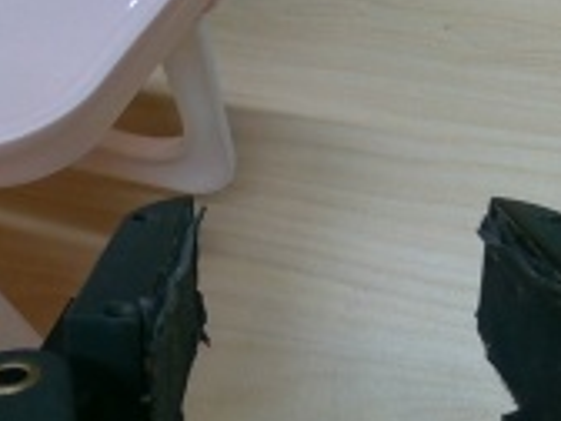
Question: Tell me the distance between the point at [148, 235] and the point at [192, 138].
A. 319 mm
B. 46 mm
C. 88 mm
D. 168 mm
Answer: D

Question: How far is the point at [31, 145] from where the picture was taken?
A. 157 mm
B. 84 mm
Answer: A

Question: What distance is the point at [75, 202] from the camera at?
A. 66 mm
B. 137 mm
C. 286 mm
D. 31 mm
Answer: C

